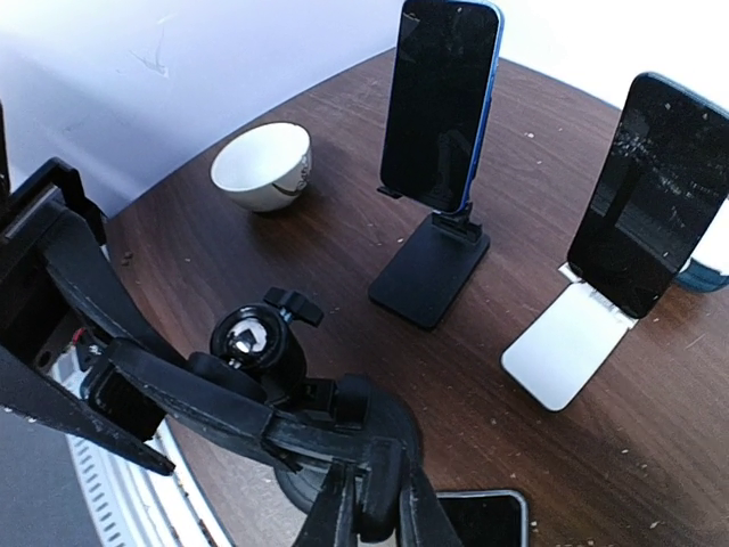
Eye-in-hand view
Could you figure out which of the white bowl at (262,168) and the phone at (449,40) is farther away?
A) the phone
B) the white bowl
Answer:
B) the white bowl
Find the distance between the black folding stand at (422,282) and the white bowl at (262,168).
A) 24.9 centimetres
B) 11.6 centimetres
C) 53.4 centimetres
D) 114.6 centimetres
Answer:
A) 24.9 centimetres
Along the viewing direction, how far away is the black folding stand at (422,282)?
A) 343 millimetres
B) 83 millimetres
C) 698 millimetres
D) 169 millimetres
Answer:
A) 343 millimetres
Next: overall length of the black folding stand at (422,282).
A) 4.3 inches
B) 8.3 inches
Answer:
A) 4.3 inches
